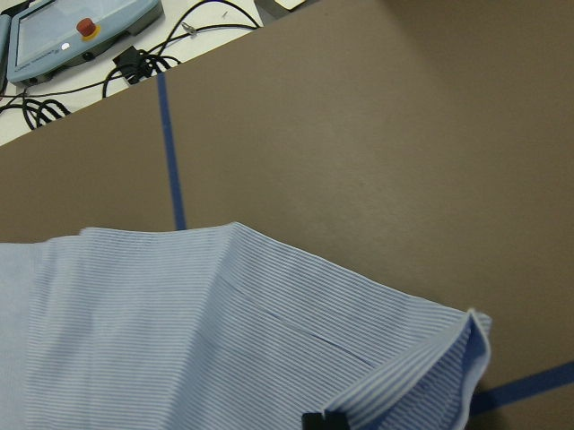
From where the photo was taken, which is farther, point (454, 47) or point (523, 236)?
point (454, 47)

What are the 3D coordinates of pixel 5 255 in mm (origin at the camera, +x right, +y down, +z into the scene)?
(-273, 41, 399)

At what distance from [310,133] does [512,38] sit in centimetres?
18.7

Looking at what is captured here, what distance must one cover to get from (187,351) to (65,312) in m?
0.13

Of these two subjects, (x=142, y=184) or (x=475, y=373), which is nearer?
(x=475, y=373)

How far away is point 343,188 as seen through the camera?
328 millimetres

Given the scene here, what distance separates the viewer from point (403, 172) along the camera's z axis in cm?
31.9

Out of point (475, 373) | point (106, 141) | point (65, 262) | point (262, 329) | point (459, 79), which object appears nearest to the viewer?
point (475, 373)

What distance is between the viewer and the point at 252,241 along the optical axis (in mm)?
328

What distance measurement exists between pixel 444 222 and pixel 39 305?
13.40 inches

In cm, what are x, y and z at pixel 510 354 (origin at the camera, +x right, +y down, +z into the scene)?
(13.0, 8.2, 24.2)

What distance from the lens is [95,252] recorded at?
1.214 ft

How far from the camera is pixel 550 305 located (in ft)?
0.81

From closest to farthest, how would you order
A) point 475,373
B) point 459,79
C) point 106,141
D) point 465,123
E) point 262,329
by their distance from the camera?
point 475,373, point 262,329, point 465,123, point 459,79, point 106,141

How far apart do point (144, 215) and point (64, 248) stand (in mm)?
84

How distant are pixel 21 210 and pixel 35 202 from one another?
0.057ft

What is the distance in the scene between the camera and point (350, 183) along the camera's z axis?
1.076 feet

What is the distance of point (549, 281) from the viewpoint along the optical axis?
25.4 centimetres

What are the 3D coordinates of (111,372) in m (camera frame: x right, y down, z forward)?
(-0.132, 0.119, 0.310)

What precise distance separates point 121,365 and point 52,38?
66.0cm

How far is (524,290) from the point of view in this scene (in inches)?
10.09

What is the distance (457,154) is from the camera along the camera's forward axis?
12.33 inches
